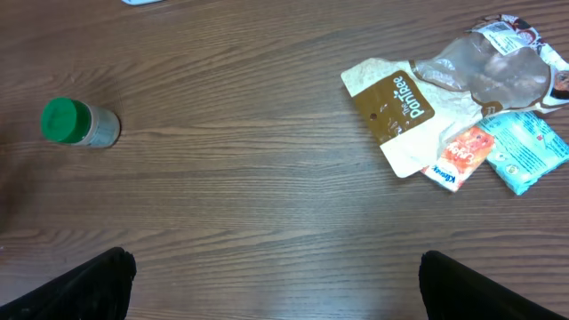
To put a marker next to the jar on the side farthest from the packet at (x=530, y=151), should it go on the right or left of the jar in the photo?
left
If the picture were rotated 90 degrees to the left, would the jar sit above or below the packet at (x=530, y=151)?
below
